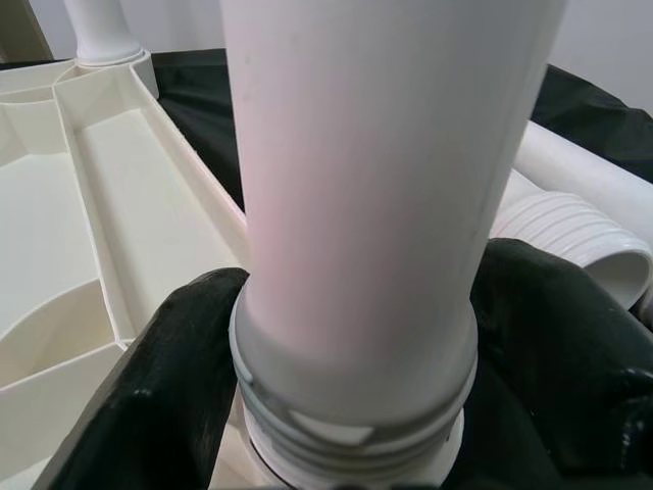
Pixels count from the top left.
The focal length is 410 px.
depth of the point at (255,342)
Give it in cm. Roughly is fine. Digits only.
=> 6
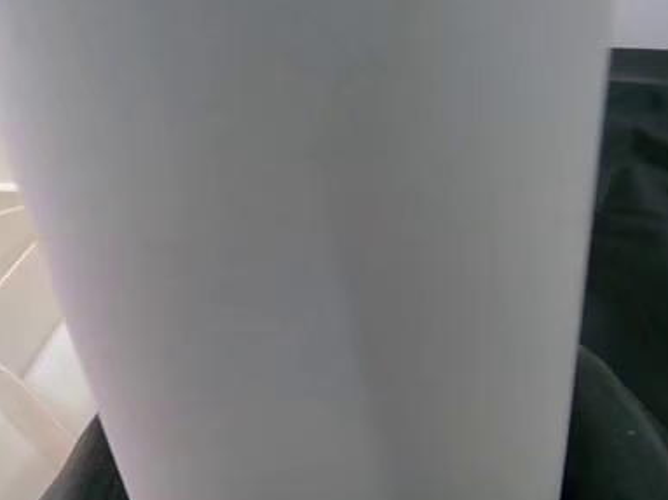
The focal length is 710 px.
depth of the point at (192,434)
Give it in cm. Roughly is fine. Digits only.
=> 5
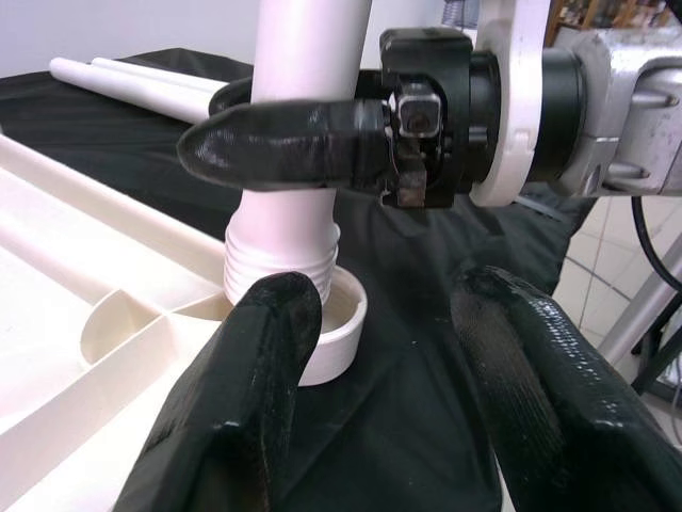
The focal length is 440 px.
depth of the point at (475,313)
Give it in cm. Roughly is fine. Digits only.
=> 9
